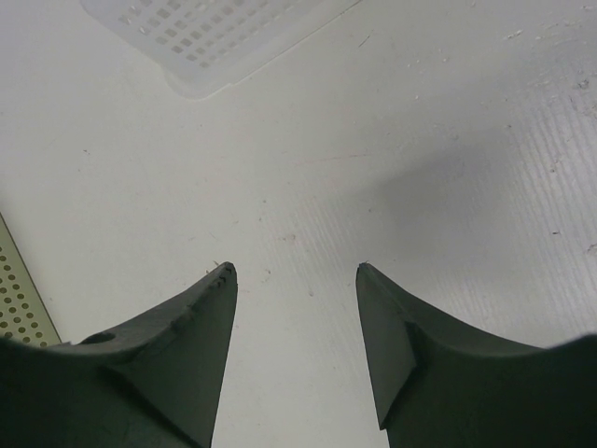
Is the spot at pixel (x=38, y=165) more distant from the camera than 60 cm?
nope

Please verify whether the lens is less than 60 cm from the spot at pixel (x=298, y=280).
yep

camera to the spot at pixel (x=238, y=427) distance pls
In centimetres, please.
37.6 cm.

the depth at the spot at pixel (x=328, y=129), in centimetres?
That's 27.2 cm.

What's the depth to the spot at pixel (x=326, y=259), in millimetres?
It's about 293 mm away.

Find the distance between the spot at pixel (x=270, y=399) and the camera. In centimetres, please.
Roughly 34.8 cm from the viewpoint.

